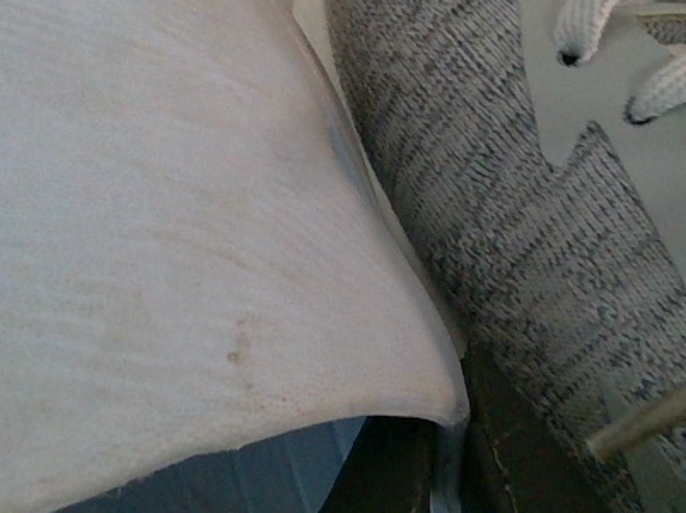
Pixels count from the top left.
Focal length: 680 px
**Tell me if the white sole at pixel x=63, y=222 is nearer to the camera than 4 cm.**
No

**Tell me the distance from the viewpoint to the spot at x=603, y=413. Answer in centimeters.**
8.2 cm

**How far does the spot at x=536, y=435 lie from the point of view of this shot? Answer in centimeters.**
7.4 cm

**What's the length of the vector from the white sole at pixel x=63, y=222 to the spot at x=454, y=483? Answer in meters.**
0.054 m

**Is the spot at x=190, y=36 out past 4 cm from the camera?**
Yes

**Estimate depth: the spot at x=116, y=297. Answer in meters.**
0.064 m

